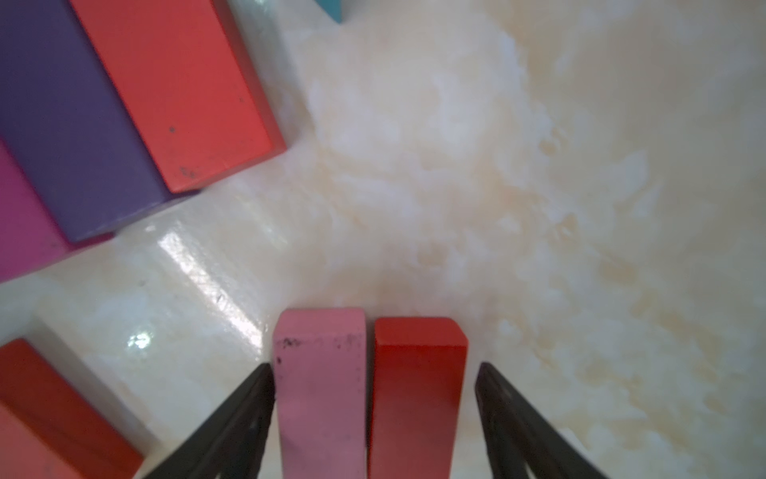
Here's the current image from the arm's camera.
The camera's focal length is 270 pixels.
Prompt: The gripper tips — how far from the pink brick located at [321, 394] in inches?
Response: Something like 0.8 inches.

Prompt: From the wrist camera view, is the red brick located at [419, 394] on the gripper's left side?
Response: No

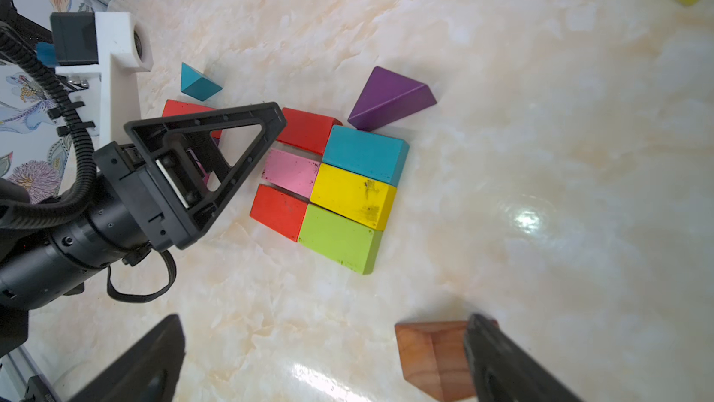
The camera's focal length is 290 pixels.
Prompt: The gripper tips — how far from the brown wedge located at [433, 361] in inches?
Response: Something like 3.5 inches.

Prompt: From the wrist camera view, is the green brick located at [339, 238] on the gripper's left side?
Response: No

